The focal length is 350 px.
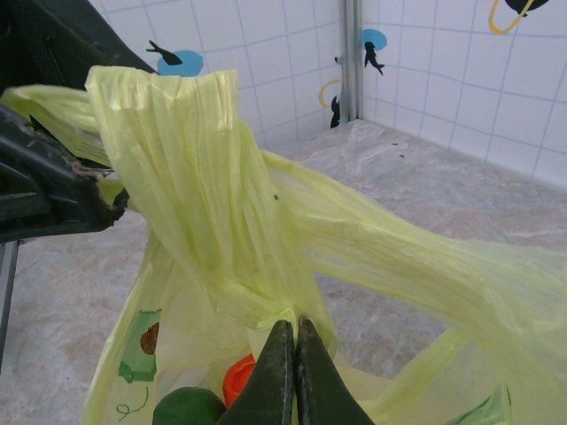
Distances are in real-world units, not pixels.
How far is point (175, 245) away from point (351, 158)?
580 mm

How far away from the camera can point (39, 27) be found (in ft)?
0.36

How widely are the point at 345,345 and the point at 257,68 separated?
56.0 centimetres

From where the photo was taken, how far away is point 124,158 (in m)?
0.09

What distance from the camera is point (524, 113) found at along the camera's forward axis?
0.53m

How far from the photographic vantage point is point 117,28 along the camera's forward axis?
1.777ft

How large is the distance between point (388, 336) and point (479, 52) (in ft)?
1.57

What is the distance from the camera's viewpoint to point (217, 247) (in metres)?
0.11

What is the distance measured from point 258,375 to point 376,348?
0.965ft

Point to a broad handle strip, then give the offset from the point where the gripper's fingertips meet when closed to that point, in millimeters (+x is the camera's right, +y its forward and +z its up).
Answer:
(190, 168), offset (-29, 3, 47)

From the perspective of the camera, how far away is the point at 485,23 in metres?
0.52

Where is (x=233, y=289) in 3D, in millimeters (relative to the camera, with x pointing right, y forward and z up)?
(-18, 115, -25)

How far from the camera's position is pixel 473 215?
0.47 meters

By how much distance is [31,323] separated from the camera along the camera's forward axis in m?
0.41

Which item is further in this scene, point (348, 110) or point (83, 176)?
point (348, 110)

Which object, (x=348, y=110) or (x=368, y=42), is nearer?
(x=368, y=42)

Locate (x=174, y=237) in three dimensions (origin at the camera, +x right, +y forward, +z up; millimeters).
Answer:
(-33, 101, -7)

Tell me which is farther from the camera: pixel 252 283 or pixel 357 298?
pixel 357 298
